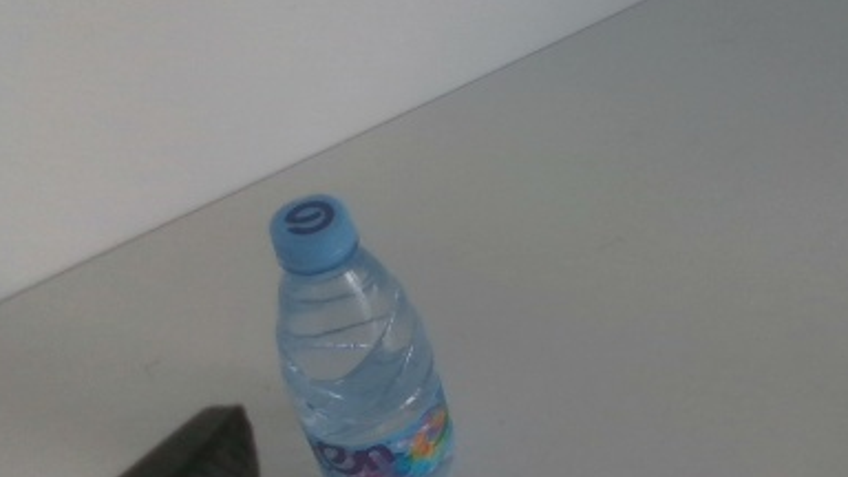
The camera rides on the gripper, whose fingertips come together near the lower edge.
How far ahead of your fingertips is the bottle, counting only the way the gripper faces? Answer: 10.8 inches
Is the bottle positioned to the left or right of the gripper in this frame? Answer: Left
